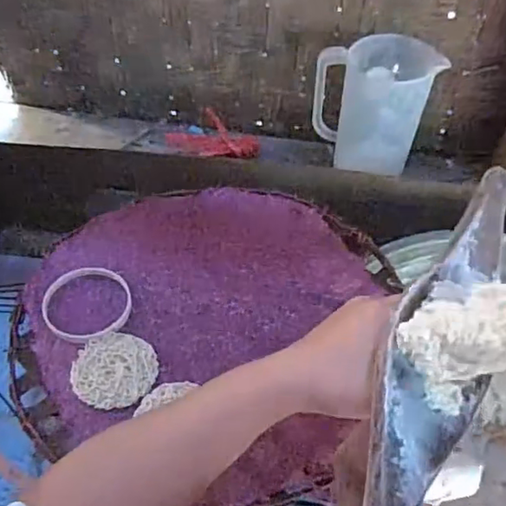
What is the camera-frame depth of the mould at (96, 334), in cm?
58.6
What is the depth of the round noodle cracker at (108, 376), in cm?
54.2
